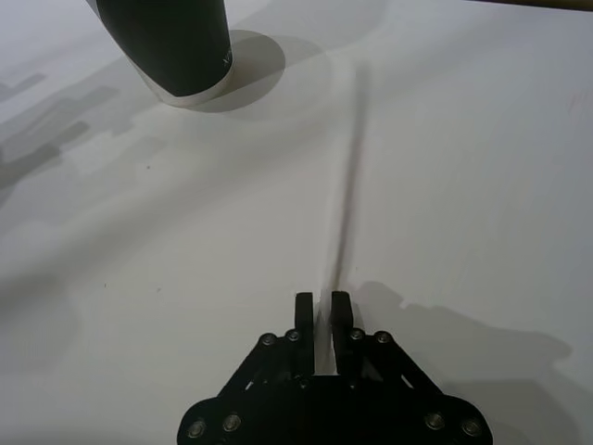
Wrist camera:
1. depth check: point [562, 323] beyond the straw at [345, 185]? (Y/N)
N
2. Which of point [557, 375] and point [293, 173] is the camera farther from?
In terms of distance to the camera, between point [557, 375] and point [293, 173] the larger belongs to point [293, 173].
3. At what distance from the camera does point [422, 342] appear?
In this image, the depth of point [422, 342] is roughly 171 mm.
